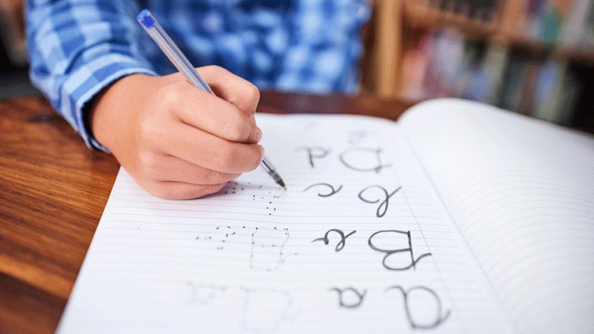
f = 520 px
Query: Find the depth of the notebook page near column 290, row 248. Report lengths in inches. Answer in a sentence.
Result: The depth of the notebook page near column 290, row 248 is 11 inches.
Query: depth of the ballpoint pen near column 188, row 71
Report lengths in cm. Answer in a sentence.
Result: The camera sees the ballpoint pen near column 188, row 71 at a depth of 29 centimetres.
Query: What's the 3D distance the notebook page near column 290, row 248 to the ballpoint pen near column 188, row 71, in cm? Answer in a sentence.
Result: The notebook page near column 290, row 248 and the ballpoint pen near column 188, row 71 sit about 11 centimetres from each other.
